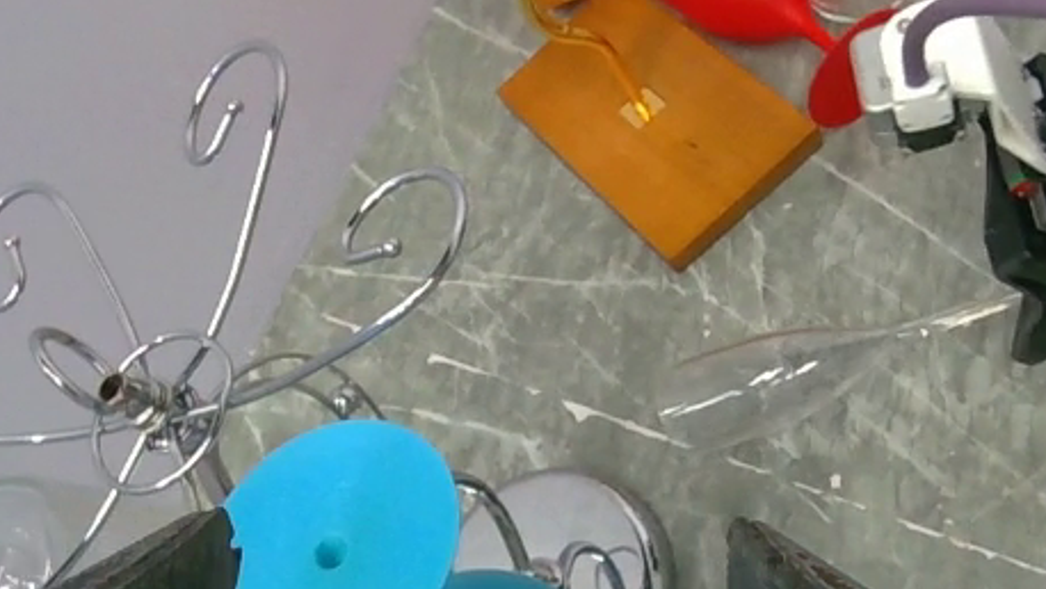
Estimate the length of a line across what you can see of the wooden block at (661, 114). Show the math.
Physical span ≈ 11.9 cm
Opposite edges: (592, 187), (721, 53)
Span in the image = sqrt((721 - 592)^2 + (187 - 53)^2) = 186 px
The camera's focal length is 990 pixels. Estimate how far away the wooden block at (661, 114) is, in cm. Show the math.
Distance = focal length * physical span / span in the image = 990 * 11.9 / 186 = 63.3 cm
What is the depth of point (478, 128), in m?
0.742
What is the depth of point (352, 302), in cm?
73.8
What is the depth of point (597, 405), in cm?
61.7
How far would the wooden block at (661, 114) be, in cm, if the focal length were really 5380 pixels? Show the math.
Distance = focal length * physical span / span in the image = 5380 * 11.9 / 186 = 344.2 cm
